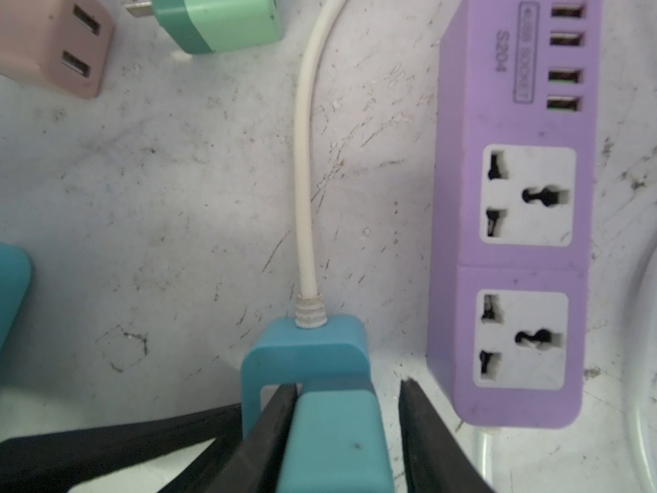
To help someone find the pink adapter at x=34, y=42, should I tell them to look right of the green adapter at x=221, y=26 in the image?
No

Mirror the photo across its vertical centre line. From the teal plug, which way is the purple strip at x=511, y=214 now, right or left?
Left

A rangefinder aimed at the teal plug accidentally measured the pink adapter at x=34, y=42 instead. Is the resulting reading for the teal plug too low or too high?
Too high

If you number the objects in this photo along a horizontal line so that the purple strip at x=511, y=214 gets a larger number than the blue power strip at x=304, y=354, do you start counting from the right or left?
Left

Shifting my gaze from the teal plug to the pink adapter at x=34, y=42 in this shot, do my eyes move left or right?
Left

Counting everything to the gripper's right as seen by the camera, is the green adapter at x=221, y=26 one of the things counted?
No

